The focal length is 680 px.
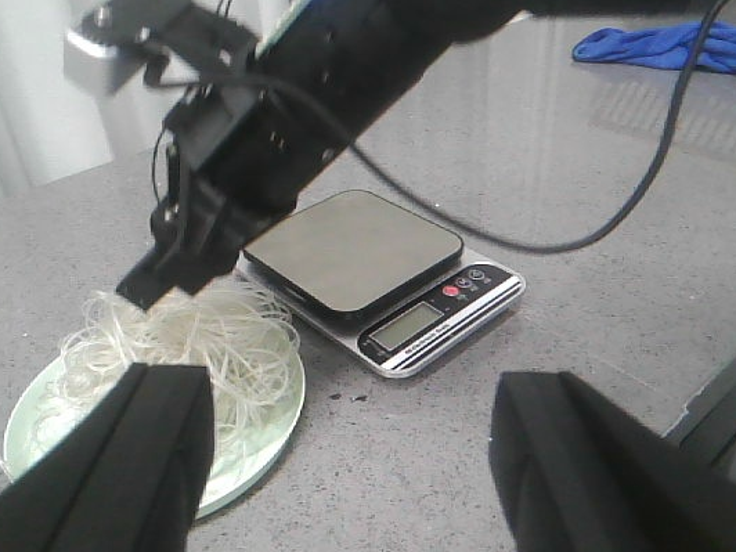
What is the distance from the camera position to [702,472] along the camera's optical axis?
0.08 meters

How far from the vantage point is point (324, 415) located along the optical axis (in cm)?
43.8

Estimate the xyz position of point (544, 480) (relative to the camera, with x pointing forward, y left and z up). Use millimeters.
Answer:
(89, -23, -26)

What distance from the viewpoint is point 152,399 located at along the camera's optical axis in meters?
0.10

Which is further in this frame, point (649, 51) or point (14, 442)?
point (649, 51)

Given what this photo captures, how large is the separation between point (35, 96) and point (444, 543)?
0.62m

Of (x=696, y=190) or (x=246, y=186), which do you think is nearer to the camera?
(x=246, y=186)

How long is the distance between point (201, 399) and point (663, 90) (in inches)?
35.24

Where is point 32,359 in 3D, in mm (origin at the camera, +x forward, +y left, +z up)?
(501, 246, -61)

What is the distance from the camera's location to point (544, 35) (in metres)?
1.09

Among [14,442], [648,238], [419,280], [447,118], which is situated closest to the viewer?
[14,442]

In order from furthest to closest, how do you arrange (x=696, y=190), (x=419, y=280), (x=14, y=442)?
(x=696, y=190), (x=419, y=280), (x=14, y=442)

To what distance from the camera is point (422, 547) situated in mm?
359

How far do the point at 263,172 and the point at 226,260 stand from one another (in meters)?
0.06

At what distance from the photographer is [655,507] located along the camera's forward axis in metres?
0.08

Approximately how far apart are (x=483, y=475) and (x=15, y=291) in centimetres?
42.0

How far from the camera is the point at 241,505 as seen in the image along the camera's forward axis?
38.7 cm

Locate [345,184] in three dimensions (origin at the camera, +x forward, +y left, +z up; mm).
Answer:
(704, 24, 95)

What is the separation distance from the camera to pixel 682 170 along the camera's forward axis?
2.237ft

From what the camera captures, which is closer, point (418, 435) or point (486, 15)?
point (486, 15)

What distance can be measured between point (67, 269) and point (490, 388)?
386mm

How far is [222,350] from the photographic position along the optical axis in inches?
15.82

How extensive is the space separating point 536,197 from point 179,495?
60.5 cm
